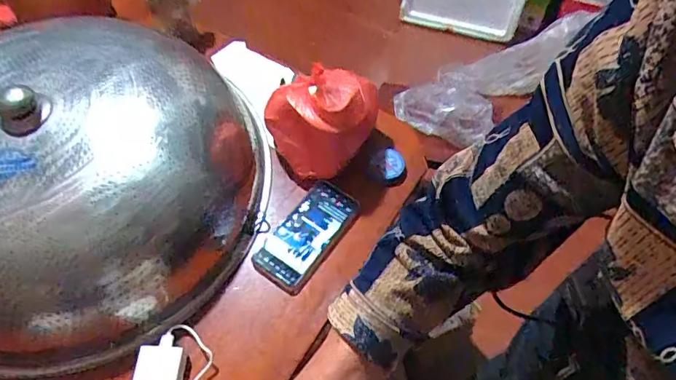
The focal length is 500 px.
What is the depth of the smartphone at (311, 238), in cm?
72.0
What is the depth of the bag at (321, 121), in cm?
74.2
